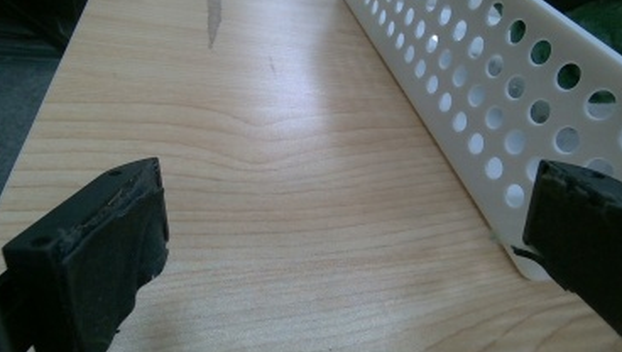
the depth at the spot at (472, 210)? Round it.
7 inches
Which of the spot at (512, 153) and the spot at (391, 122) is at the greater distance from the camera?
the spot at (391, 122)
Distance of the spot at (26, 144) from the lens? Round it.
6 inches
